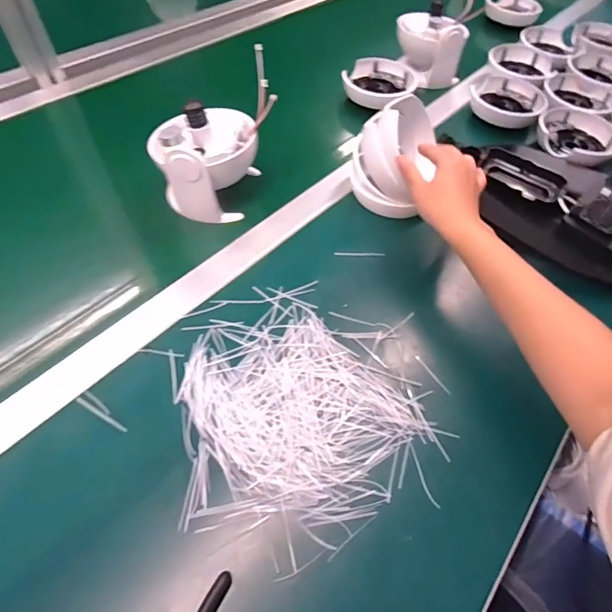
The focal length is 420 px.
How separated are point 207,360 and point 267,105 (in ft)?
0.925

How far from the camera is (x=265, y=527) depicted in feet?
1.085

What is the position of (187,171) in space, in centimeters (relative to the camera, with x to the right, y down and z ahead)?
(-12.4, -14.4, 45.7)

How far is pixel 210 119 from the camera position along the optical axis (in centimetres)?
48.9

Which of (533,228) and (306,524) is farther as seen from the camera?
(533,228)

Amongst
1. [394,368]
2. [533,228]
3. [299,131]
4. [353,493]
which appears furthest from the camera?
[299,131]

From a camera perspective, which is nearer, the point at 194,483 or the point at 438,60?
the point at 194,483

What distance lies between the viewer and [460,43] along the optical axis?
0.662 metres

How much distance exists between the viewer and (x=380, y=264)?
48.8 cm

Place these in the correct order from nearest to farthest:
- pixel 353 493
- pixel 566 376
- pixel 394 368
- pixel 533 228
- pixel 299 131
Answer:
pixel 566 376, pixel 353 493, pixel 394 368, pixel 533 228, pixel 299 131

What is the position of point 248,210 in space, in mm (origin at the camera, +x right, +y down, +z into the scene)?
(-186, -322, 1419)

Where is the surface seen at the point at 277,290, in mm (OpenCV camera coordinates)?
(-29, -17, 454)

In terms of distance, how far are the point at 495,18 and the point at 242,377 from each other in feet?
3.147

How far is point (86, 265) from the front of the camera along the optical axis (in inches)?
40.37

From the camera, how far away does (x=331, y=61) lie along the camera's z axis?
1.300 metres

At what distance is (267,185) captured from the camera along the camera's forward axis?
1.425 m

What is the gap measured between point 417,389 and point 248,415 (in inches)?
6.04

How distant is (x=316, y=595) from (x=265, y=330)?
22.0 centimetres

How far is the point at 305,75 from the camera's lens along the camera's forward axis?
51.57 inches

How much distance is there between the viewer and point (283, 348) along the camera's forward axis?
41.4 cm

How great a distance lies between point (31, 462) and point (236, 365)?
0.553 ft

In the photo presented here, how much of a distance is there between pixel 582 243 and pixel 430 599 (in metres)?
0.409

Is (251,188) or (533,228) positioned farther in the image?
(251,188)
